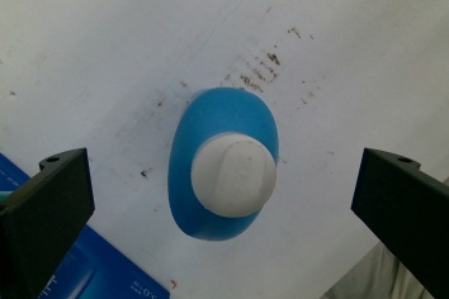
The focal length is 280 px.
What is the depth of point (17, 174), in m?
0.28
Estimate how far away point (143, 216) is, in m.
0.30
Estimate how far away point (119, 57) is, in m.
0.27
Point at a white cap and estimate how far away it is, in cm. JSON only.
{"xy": [234, 166], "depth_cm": 9.6}
